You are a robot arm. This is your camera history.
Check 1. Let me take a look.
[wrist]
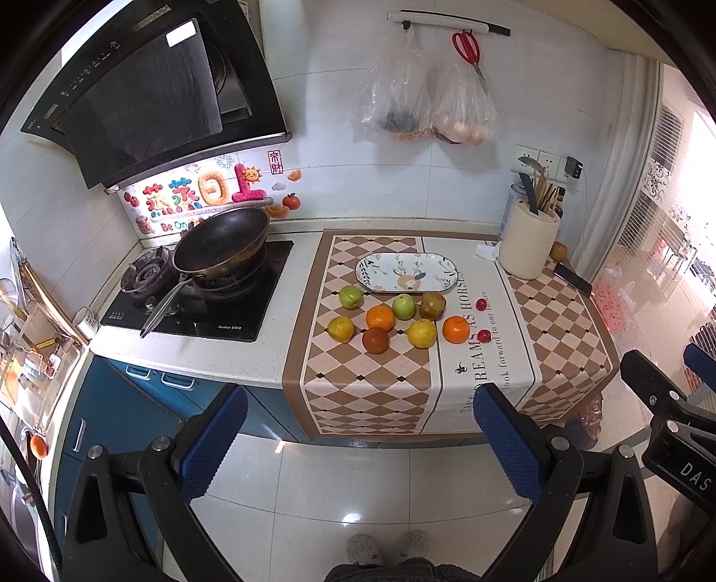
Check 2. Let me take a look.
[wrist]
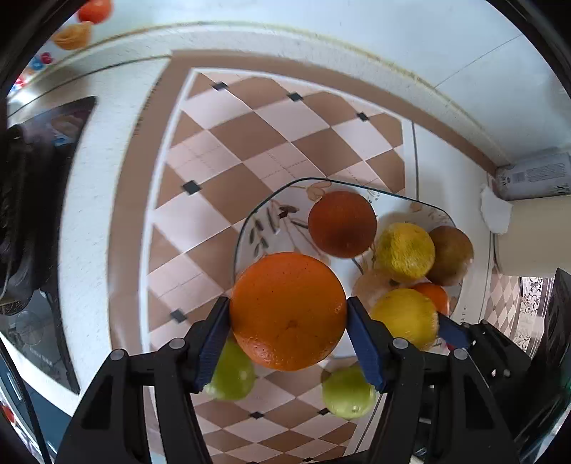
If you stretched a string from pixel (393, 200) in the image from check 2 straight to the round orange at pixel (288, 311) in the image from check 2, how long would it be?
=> 16.0 centimeters.
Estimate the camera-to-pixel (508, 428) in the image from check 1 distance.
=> 8.1 centimeters.
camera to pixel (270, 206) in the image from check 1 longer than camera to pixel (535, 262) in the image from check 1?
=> Yes.
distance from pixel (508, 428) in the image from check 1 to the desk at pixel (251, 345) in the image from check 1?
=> 62.2 centimeters.
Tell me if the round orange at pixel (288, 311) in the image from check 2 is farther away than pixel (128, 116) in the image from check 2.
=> No.
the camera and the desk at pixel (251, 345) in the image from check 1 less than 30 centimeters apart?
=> No.
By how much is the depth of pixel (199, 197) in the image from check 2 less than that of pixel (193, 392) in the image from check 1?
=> 51.1 centimeters.
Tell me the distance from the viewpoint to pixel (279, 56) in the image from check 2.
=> 19.3 centimeters.
